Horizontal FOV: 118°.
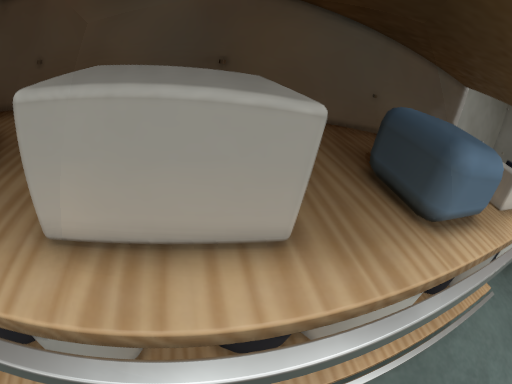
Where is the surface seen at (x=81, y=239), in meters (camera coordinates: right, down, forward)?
(-0.201, 0.055, 0.235)

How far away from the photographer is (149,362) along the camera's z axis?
0.170 meters

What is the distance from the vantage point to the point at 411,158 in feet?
1.452

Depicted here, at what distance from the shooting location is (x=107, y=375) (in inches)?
5.75

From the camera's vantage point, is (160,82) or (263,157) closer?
(160,82)

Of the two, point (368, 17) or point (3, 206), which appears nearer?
point (3, 206)

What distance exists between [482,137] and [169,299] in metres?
6.040

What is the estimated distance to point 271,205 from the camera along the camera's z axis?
0.276 m

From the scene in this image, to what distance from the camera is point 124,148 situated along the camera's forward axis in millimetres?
199

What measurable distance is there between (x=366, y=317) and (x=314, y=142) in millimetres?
542

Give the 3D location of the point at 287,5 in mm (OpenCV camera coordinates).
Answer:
(117, -691, 739)

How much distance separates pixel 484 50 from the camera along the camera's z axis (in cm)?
44.5

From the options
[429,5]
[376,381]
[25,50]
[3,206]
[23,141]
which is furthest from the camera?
[376,381]

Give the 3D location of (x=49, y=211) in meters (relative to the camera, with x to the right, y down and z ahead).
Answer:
(-0.224, 0.021, 0.205)

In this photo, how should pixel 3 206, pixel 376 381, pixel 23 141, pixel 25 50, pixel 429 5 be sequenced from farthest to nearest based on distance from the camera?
pixel 376 381
pixel 25 50
pixel 429 5
pixel 3 206
pixel 23 141

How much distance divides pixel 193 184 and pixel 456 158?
0.444m

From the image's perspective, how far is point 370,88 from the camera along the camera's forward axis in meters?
1.005

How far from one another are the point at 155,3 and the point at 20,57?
0.578m

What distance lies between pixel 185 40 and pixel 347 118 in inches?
30.25

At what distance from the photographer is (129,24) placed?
644 millimetres

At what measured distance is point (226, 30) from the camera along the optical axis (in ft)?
2.460

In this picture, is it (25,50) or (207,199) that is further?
(25,50)

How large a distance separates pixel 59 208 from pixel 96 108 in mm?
120
